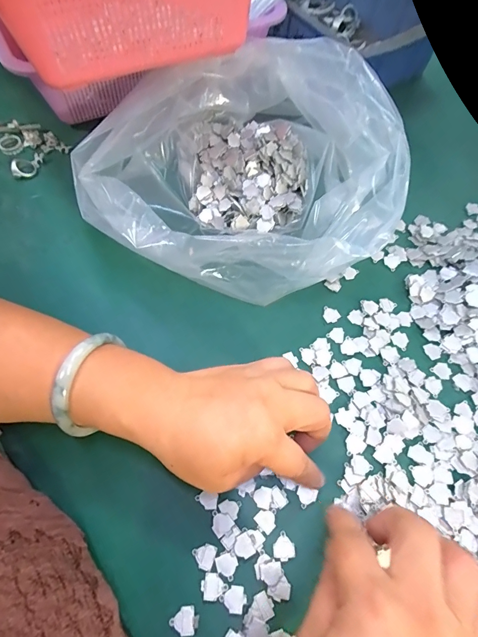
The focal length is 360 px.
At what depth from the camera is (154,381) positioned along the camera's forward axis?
0.747 feet

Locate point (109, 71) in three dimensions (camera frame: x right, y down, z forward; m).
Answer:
(-0.100, -0.191, 0.280)

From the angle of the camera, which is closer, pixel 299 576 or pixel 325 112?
pixel 299 576

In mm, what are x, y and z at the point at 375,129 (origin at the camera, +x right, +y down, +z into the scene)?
(119, -164, 313)

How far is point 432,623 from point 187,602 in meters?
0.141

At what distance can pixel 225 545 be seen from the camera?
0.238m

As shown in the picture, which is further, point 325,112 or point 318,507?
point 325,112

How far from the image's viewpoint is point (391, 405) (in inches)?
11.03

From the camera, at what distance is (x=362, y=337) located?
1.016 ft

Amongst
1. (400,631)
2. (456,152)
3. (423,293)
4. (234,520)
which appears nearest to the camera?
(400,631)

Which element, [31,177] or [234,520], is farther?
[31,177]

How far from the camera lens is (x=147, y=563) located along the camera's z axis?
0.233 m

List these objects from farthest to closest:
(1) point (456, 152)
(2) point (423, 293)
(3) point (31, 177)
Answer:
(1) point (456, 152)
(3) point (31, 177)
(2) point (423, 293)

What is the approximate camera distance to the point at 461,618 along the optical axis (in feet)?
0.546

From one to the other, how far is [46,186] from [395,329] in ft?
1.209

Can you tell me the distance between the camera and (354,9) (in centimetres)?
51.1

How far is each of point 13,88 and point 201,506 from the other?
19.27 inches

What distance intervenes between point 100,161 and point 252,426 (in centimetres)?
25.1

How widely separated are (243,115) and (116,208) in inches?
7.15

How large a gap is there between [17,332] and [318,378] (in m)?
0.218

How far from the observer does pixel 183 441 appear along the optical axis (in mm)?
207

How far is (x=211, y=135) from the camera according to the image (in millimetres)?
366

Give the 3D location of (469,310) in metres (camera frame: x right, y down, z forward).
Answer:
(0.200, -0.007, 0.313)
